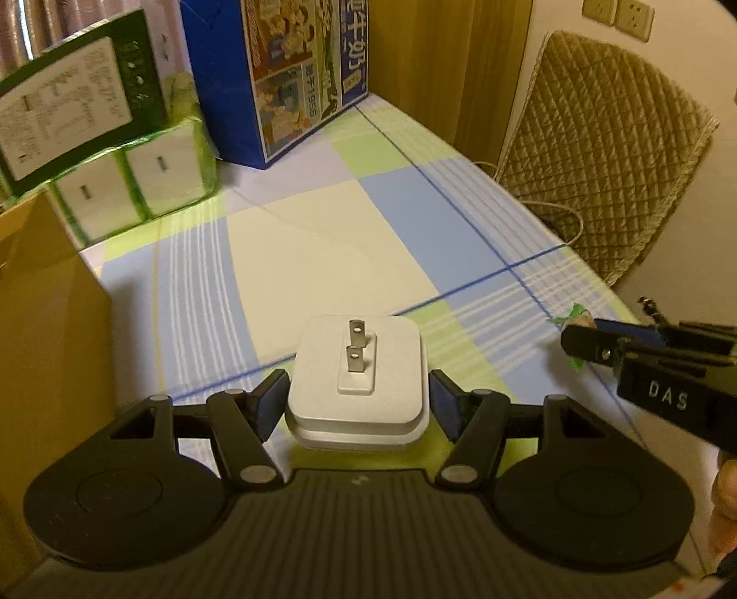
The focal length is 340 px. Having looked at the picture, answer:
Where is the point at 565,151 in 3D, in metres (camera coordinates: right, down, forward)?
(0.456, -0.310, 0.617)

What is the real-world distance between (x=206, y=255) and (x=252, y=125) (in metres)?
0.155

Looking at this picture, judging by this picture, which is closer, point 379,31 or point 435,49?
point 379,31

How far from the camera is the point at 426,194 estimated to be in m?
0.350

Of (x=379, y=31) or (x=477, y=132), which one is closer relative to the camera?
(x=379, y=31)

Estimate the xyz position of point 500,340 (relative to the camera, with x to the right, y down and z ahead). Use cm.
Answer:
(10.6, 3.6, 24.3)

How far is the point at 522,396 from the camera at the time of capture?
0.214 m

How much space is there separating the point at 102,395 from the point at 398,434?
20.7 centimetres

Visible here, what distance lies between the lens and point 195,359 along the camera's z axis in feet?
0.752

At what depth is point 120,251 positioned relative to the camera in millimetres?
296

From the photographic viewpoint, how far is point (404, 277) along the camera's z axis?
0.919ft

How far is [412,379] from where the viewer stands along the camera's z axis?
0.438ft

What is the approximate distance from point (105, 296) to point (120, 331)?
0.038m

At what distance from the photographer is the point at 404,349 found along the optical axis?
0.472 feet

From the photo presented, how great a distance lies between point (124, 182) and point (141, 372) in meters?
0.196

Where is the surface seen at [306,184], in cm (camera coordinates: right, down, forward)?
(-5.8, -11.6, 35.8)

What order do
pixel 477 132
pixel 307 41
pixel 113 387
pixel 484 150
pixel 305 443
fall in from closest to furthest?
pixel 305 443
pixel 113 387
pixel 307 41
pixel 477 132
pixel 484 150

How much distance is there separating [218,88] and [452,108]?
570mm

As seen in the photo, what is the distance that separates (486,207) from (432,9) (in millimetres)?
471

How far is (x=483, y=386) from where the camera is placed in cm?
22.0

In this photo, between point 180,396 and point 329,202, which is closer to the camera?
point 180,396

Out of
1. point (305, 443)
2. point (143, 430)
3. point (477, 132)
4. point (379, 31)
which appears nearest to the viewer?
point (143, 430)

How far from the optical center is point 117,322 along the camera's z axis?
244 millimetres
